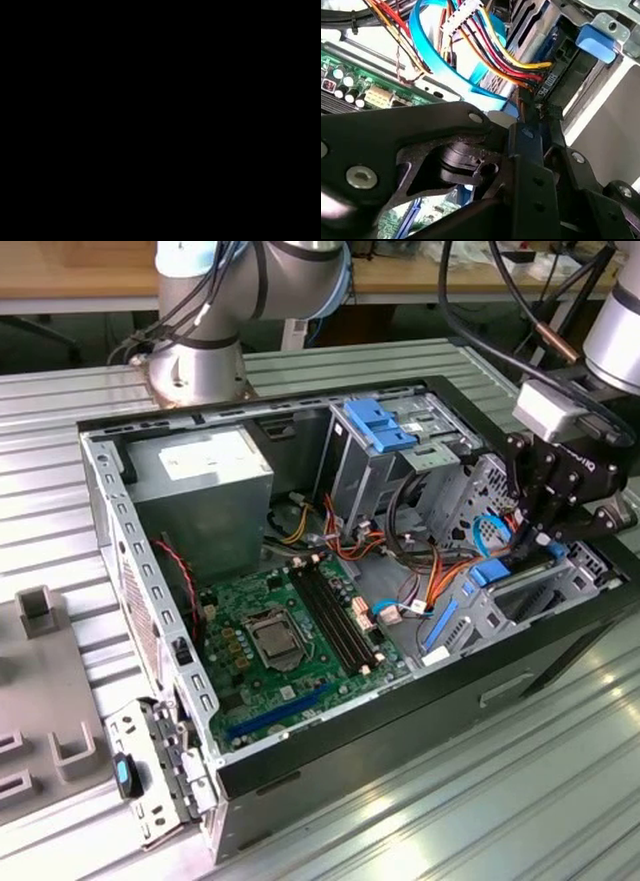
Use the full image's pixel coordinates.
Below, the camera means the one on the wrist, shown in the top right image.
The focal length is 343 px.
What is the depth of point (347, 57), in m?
0.290
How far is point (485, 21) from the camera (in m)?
0.129
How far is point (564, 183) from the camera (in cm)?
11.5
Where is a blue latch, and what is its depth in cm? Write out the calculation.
Position in the image: (596, 42)
Opposite edges: (578, 32), (616, 55)
Span in pixels = sqrt((616 - 578)^2 + (55 - 32)^2) = 44 px
Real span ≈ 1.9 cm
Distance = focal length * real span / span in pixels = 343 * 1.9 / 44 = 14.8 cm
